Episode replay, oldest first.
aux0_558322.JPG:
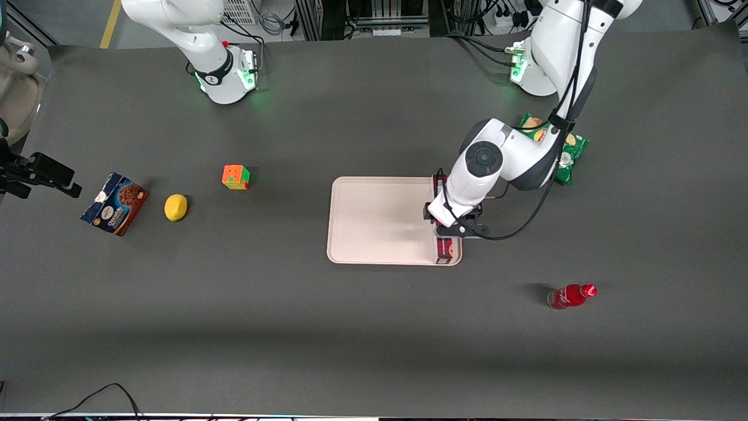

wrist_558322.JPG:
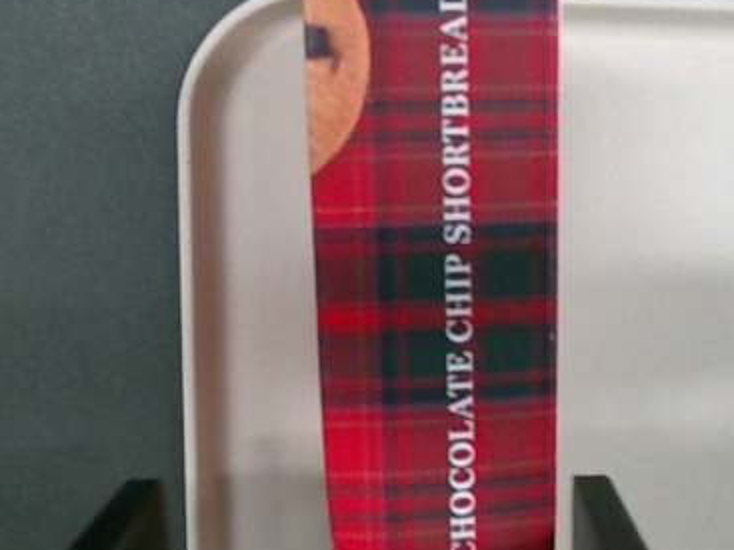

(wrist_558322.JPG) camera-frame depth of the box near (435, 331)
The camera is separated from the box near (435, 331) by 12.8 cm.
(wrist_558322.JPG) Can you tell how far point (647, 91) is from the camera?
Seen from the camera, point (647, 91) lies at a depth of 20.3 cm.
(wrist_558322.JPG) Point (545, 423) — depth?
From the look of it, point (545, 423) is 13.2 cm from the camera.
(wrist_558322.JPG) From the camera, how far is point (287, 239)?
Looking through the camera, point (287, 239) is about 20.9 cm away.
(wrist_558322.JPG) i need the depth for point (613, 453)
Relative to the camera, point (613, 453) sits at a depth of 22.1 cm.
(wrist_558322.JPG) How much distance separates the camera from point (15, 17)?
Point (15, 17) appears at a camera distance of 19.9 cm.
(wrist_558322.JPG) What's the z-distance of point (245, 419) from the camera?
Point (245, 419) sits 21.8 cm from the camera.
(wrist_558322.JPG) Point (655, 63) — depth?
The camera's distance to point (655, 63) comes out to 20.2 cm.
